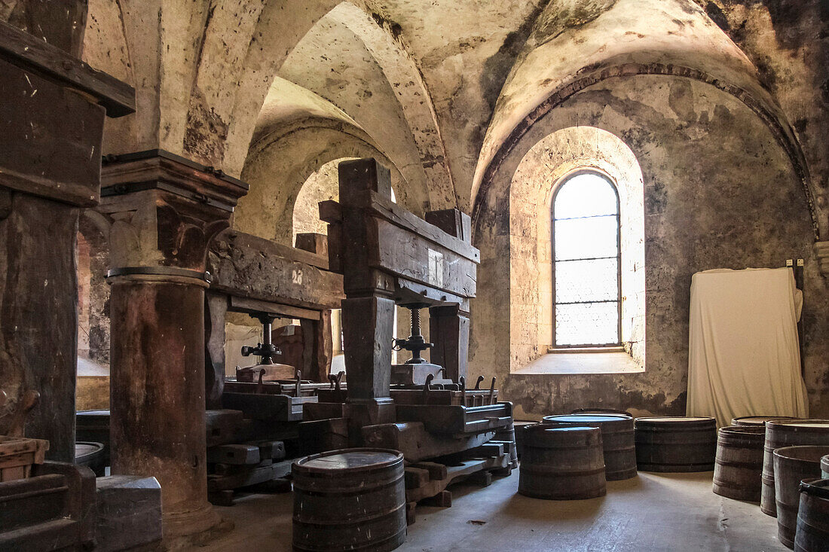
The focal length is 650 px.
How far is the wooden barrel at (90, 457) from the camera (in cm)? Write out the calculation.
Endpoints: (96, 442), (96, 476)
Real size ≈ 23.3 cm
Size in pixels = 476 - 442 = 34 px
Depth = focal length * real size / size in pixels = 650 * 23.3 / 34 = 445.4 cm
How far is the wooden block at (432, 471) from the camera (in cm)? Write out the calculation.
Endpoints: (410, 466), (446, 466)
Real size ≈ 28.5 cm
Size in pixels = 446 - 410 = 36 px
Depth = focal length * real size / size in pixels = 650 * 28.5 / 36 = 514.6 cm
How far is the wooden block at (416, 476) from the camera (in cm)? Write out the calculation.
Endpoints: (404, 477), (429, 477)
Real size ≈ 18.3 cm
Size in pixels = 429 - 404 = 25 px
Depth = focal length * real size / size in pixels = 650 * 18.3 / 25 = 475.8 cm
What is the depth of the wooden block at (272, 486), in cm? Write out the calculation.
Endpoints: (256, 488), (291, 484)
Real size ≈ 32.1 cm
Size in pixels = sqrt((291 - 256)^2 + (488 - 484)^2) = 35 px
Depth = focal length * real size / size in pixels = 650 * 32.1 / 35 = 596.1 cm
